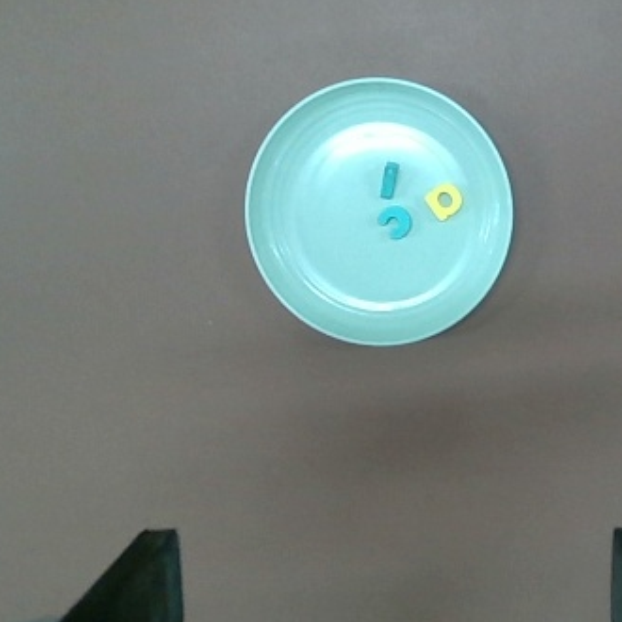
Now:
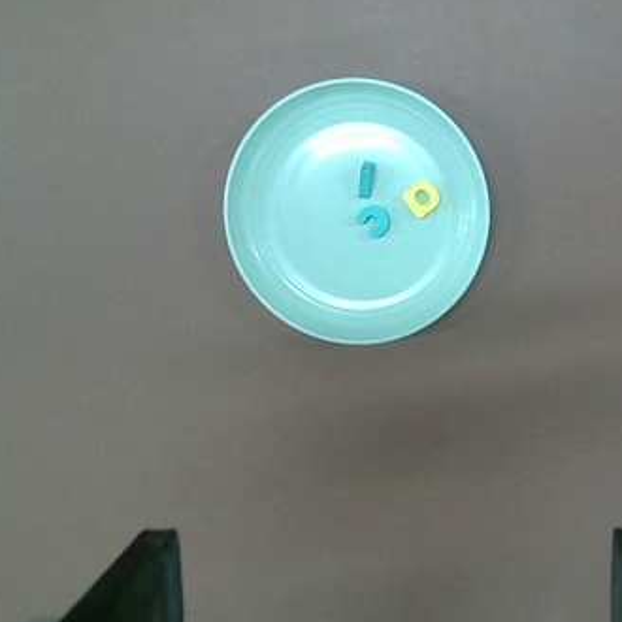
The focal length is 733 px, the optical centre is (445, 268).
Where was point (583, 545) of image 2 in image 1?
[595, 554]
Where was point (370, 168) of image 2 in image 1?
[393, 169]
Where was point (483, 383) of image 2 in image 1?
[500, 388]
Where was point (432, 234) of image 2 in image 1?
[454, 237]
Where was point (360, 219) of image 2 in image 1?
[382, 220]
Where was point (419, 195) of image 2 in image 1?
[441, 197]
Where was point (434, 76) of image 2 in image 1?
[460, 78]
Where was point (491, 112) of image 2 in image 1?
[516, 116]
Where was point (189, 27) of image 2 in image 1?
[215, 22]
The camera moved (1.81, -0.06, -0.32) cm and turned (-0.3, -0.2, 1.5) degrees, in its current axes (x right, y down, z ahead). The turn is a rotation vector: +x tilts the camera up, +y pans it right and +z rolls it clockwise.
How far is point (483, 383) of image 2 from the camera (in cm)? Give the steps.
Same point in image 1: (500, 388)
Lens distortion: small
Corrected for the turn = (500, 388) rotated by (0.3, 0.2, -1.5) degrees = (506, 383)
Shift in x = 506 - 483 = 23 px
Pixels from centre = 506 - 445 = 61 px
Depth = (focal length × move right - pixels from centre × move ahead) / shift = (733 × 1.81 - 61 × (-0.32)) / 23 = (1326.73 - (-19.52)) / 23 = 1346.25 / 23 = 58.5 cm
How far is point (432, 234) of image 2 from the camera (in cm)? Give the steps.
Same point in image 1: (454, 237)
Lens distortion: small
Corrected for the turn = (454, 237) rotated by (0.3, 0.2, -1.5) degrees = (456, 233)
Shift in x = 456 - 432 = 24 px
Pixels from centre = 456 - 445 = 11 px
Depth = (focal length × move right - pixels from centre × move ahead) / shift = (733 × 1.81 - 11 × (-0.32)) / 24 = (1326.73 - (-3.52)) / 24 = 1330.25 / 24 = 55.4 cm
